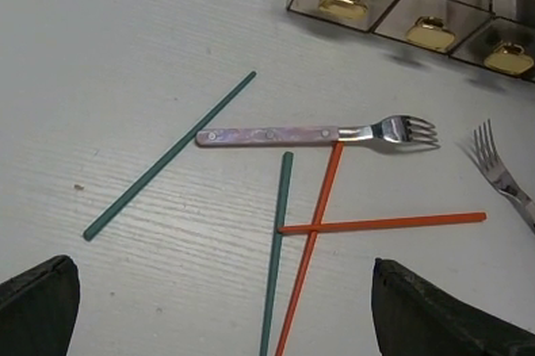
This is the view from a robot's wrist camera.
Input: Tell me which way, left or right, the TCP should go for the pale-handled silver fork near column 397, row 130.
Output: right
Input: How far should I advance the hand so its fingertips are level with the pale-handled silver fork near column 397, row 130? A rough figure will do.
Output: 25 cm
